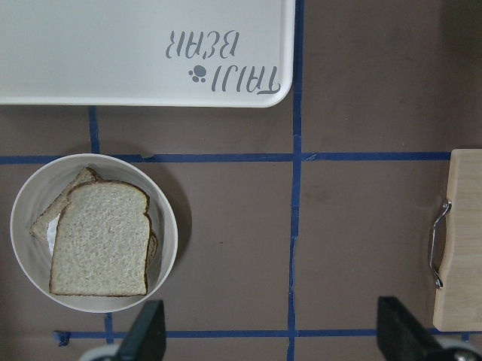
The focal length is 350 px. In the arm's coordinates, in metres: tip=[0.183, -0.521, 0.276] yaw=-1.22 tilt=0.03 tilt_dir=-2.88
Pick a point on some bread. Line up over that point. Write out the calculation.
Bread: at (99, 257)
Where the gripper would land: (253, 200)
Offset right in the image ≈ -0.179 m
Offset up in the image ≈ -0.057 m
Image right, in the arm's axes = (cos(yaw), sin(yaw)) = (cos(-1.22), sin(-1.22)) = (0.344, -0.939)
Image up, in the arm's axes = (-sin(yaw), cos(yaw)) = (0.939, 0.344)
Move = offset right × image right + offset up × image up = -0.179 × (0.344, -0.939) + (-0.057) × (0.939, 0.344) = (-0.115, 0.148) m
Target = tip + move = (0.183, -0.521) + (-0.115, 0.148) = (0.068, -0.373) m
Length of the move = √((-0.115)² + 0.148²) = 0.187 m
Lined up before moving (within 0.02 m)? 0.187 ≥ 0.02, so no
